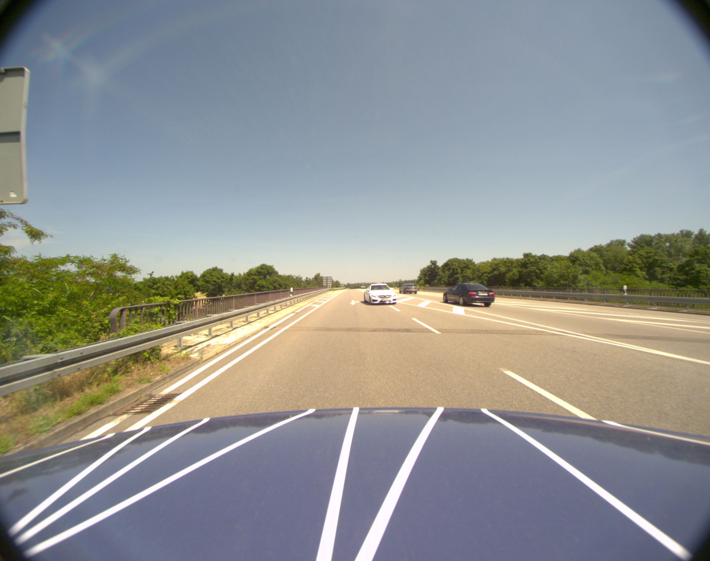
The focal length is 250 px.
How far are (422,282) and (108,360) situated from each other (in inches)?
3027

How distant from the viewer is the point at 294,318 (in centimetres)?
1236

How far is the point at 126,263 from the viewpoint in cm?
888

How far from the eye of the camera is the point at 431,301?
20689mm

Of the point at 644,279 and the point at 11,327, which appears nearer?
the point at 11,327

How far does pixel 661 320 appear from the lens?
10.6 m

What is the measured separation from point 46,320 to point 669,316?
24.4 meters

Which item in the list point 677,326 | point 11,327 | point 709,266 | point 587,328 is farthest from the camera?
point 709,266

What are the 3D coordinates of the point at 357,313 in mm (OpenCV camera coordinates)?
(51, 1622, 13458)

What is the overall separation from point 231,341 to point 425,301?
16.2 meters

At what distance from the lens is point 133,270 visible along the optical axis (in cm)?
1023

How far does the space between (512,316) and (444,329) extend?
17.0 feet

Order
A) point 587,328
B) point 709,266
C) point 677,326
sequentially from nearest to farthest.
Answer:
point 587,328 < point 677,326 < point 709,266

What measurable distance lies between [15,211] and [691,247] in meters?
91.4

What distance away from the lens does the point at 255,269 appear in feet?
229

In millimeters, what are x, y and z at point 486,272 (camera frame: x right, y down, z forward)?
(37388, -2954, 71705)

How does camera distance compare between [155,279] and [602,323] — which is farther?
[155,279]

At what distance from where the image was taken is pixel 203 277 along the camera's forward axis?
211 feet

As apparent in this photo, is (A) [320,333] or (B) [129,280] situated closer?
(A) [320,333]

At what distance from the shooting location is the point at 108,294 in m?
10.0

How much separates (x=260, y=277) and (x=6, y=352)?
2411 inches

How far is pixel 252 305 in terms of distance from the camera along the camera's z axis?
12.8 metres

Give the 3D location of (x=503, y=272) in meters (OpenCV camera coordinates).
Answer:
(38.36, -2.70, 64.90)
